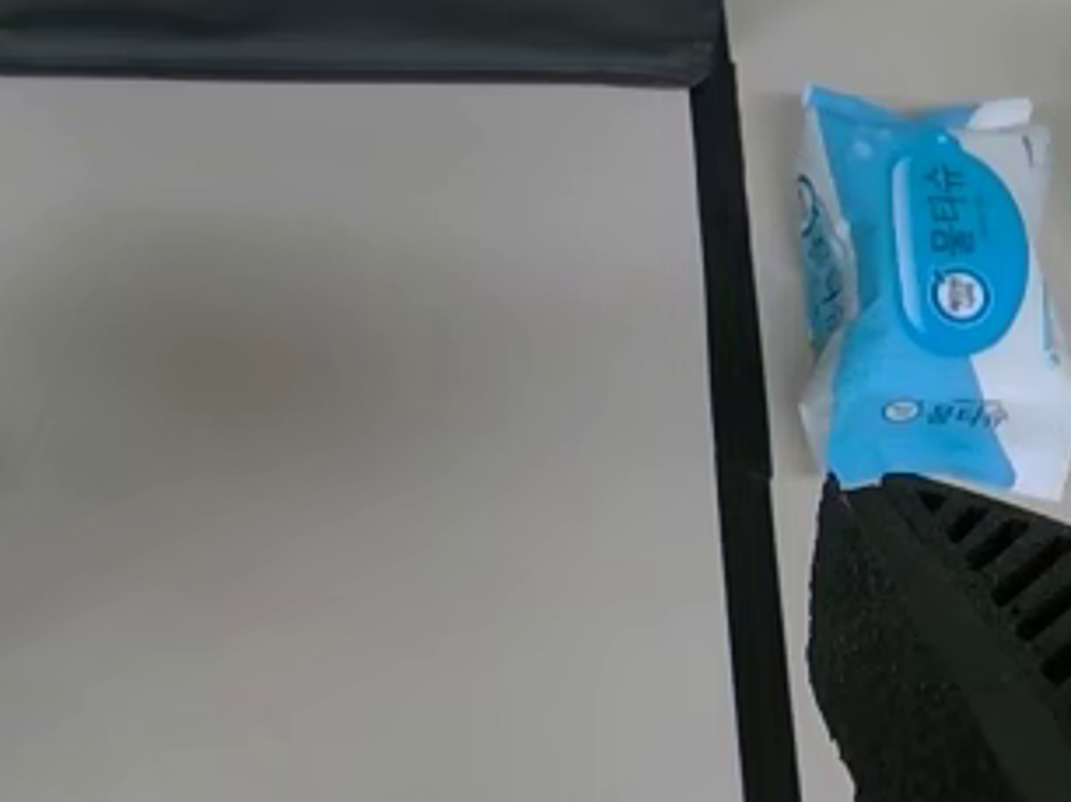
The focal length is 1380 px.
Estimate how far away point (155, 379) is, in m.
0.484
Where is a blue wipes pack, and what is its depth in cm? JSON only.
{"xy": [946, 376], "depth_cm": 43.7}
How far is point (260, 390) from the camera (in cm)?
48.3
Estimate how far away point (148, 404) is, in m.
0.480
